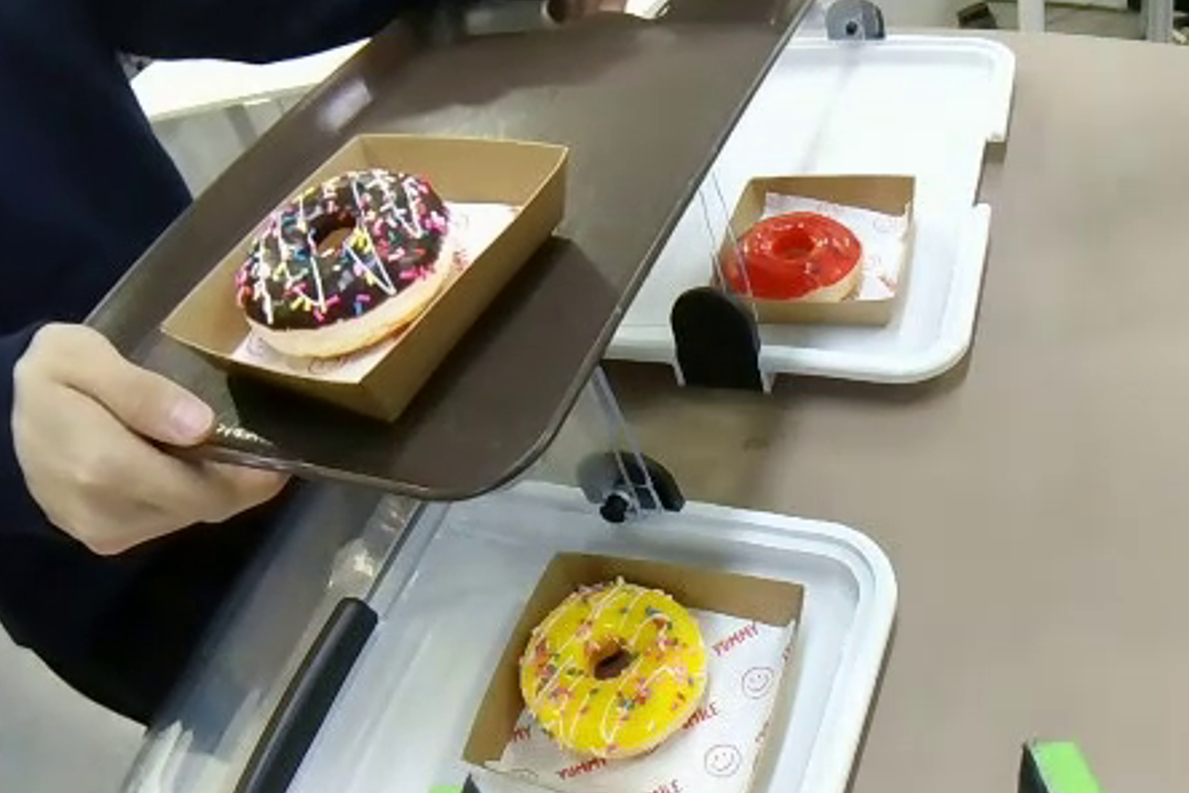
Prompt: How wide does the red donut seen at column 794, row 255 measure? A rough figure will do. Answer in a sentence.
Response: Edge to edge, the red donut seen at column 794, row 255 spans 8 cm.

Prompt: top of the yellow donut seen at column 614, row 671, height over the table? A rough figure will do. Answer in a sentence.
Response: The top of the yellow donut seen at column 614, row 671 is 4 cm above the table.

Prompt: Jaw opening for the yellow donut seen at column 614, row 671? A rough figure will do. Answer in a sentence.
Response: The breadth of the yellow donut seen at column 614, row 671 is about 9 cm.

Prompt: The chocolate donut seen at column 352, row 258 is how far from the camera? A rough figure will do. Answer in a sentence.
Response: The picture puts the chocolate donut seen at column 352, row 258 at a depth of 34 cm.

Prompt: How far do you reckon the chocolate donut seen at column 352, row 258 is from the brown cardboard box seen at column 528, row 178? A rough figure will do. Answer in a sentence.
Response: The chocolate donut seen at column 352, row 258 and the brown cardboard box seen at column 528, row 178 sit about 9 cm from each other.

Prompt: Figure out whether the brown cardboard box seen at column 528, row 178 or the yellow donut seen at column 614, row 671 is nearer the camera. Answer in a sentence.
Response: Between the brown cardboard box seen at column 528, row 178 and the yellow donut seen at column 614, row 671, the nearer to the camera turns out to be the brown cardboard box.

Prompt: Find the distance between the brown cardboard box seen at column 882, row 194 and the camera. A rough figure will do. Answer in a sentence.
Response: The z-distance from the camera to the brown cardboard box seen at column 882, row 194 is 70 cm.

